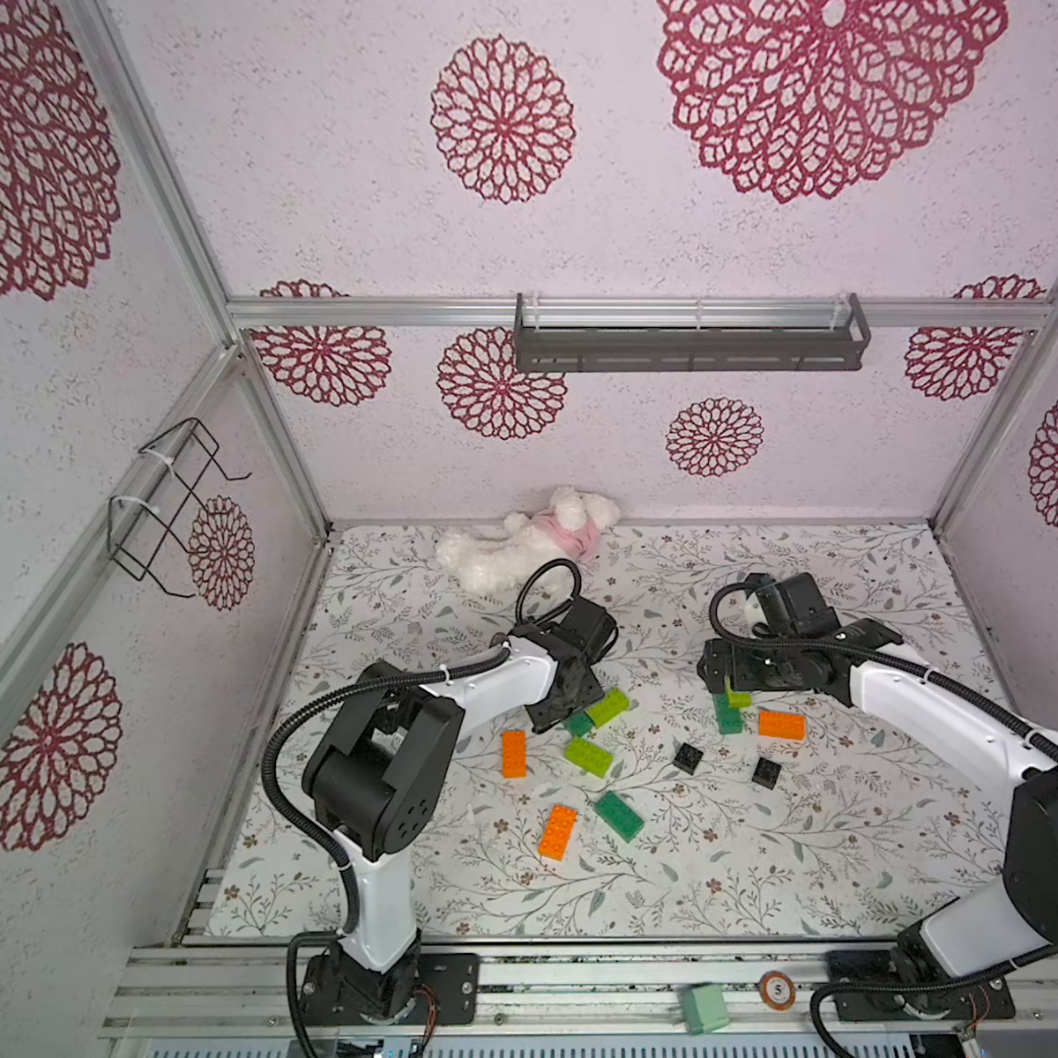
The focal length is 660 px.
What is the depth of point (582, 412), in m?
1.104
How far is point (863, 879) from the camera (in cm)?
83.7
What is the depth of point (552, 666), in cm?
68.1
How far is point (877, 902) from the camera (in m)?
0.821
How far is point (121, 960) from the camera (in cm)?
77.5
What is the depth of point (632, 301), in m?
0.936
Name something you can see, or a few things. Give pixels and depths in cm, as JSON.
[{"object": "dark green lego brick", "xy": [730, 717], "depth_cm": 96.7}, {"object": "dark green lego brick", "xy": [618, 816], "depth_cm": 87.1}, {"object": "orange lego brick", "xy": [555, 840], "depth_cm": 85.1}, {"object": "orange lego brick", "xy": [774, 725], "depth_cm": 95.9}]
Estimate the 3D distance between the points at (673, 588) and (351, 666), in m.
0.547
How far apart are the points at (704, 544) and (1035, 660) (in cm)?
54.8
